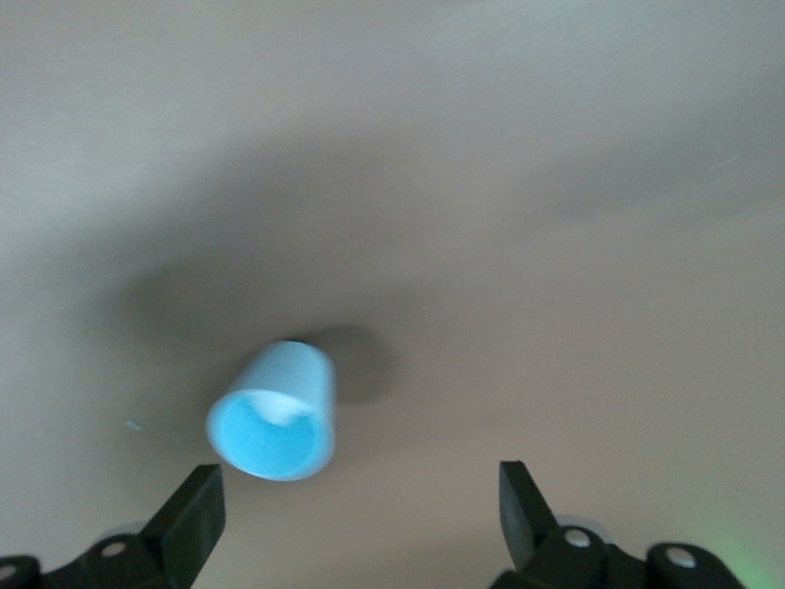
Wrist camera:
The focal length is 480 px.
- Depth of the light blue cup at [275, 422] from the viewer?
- 13 inches
